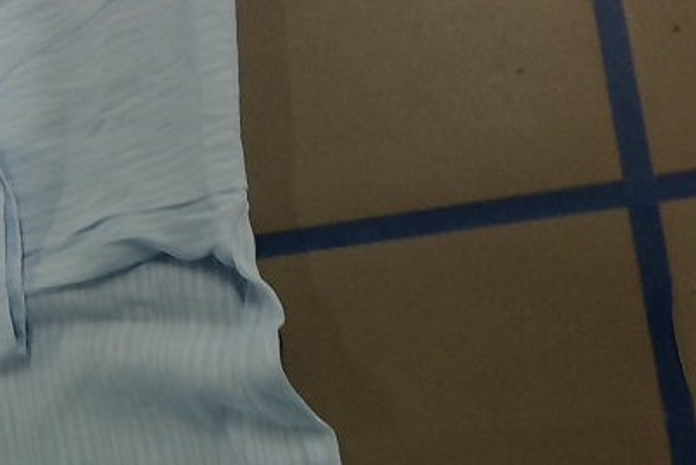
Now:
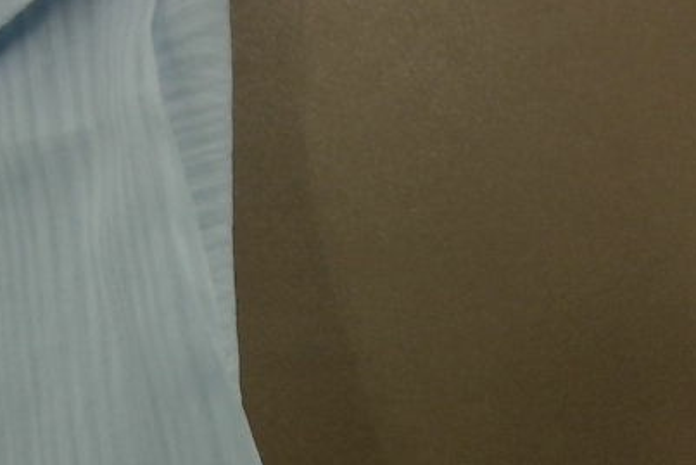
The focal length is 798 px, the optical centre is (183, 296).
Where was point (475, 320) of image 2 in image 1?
[376, 26]
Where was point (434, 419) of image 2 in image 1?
[351, 82]
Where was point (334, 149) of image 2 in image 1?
out of view
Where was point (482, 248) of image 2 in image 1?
out of view
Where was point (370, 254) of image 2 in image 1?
out of view
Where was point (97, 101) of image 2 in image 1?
out of view
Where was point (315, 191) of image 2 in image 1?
out of view
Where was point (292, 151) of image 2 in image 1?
out of view
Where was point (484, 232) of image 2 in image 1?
out of view
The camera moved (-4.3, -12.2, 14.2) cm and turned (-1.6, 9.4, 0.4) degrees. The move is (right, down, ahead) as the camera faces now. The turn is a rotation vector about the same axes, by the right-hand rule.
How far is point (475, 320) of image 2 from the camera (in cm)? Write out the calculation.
Same point in image 1: (376, 26)
Lens distortion: small
Without the rotation = (376, 26) rotated by (1.6, -9.4, -0.4) degrees = (241, 7)
Parallax in y = 7 − 320 = -313 px
Pixels from centre = 7 − 296 = -289 px
Depth = (focal length × move down − pixels from centre × move ahead) ÷ parallax = (798 × (-12.2) − (-289) × 14.2) ÷ (-313) = (-9735.6 − (-4103.8)) ÷ (-313) = -5631.8 ÷ (-313) = 18.0 cm
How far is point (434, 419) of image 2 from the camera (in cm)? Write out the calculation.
Same point in image 1: (351, 82)
Lens distortion: small
Without the rotation = (351, 82) rotated by (1.6, -9.4, -0.4) degrees = (217, 62)
Parallax in y = 62 − 419 = -357 px
Pixels from centre = 62 − 296 = -234 px
Depth = (focal length × move down − pixels from centre × move ahead) ÷ parallax = (798 × (-12.2) − (-234) × 14.2) ÷ (-357) = (-9735.6 − (-3322.8)) ÷ (-357) = -6412.8 ÷ (-357) = 18.0 cm
